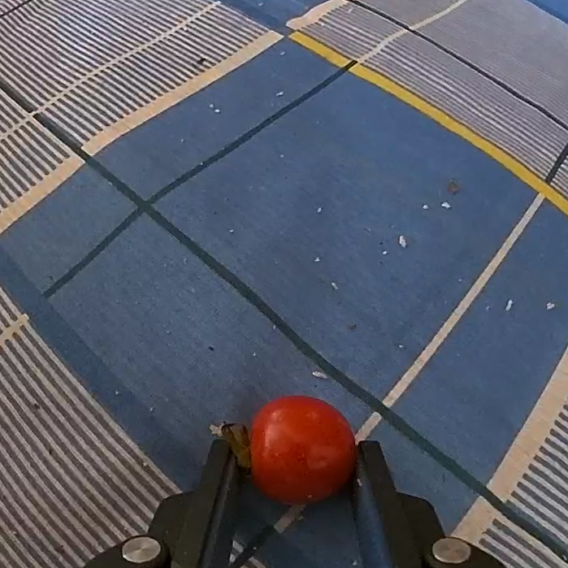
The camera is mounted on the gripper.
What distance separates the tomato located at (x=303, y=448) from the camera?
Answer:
10.9 cm
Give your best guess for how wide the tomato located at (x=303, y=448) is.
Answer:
2.5 cm
